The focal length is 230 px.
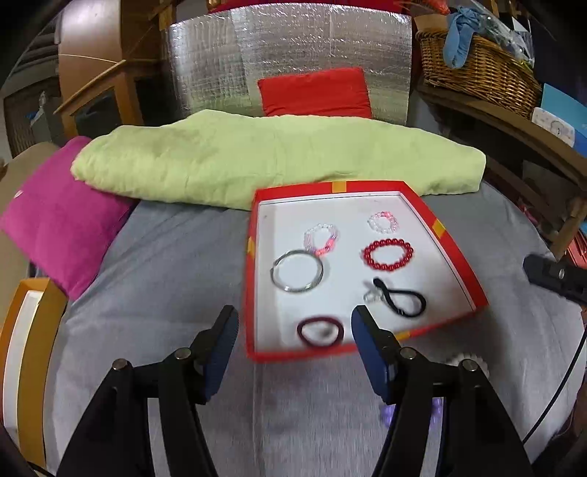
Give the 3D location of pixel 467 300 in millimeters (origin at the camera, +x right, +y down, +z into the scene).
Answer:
(214, 59, 210)

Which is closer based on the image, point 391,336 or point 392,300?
point 391,336

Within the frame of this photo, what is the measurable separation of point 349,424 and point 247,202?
33.6cm

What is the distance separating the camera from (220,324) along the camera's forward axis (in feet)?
0.313

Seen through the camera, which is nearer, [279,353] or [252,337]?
[279,353]

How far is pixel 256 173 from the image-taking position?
0.337m

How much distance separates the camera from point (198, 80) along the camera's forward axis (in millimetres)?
643

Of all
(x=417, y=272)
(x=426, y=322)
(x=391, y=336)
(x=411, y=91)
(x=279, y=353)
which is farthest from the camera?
(x=411, y=91)

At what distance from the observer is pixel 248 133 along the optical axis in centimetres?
39.0

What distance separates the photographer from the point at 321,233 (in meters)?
0.309

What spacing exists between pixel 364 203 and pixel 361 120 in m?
0.268

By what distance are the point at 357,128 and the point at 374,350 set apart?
1.506 feet

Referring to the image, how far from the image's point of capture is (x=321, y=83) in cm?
64.9

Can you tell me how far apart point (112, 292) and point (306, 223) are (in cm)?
31.6

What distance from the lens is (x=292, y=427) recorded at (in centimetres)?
15.0

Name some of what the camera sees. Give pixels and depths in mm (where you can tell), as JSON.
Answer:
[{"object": "pink cushion", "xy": [62, 224]}, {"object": "wicker basket", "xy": [477, 69]}, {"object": "silver bangle", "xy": [273, 273]}, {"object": "red cushion", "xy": [315, 91], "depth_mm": 663}, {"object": "red tray", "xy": [249, 278], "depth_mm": 245}, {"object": "orange box", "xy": [36, 324]}]

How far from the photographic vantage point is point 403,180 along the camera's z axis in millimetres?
365

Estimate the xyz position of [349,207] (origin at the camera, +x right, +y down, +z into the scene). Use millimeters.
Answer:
(89, -70, 347)
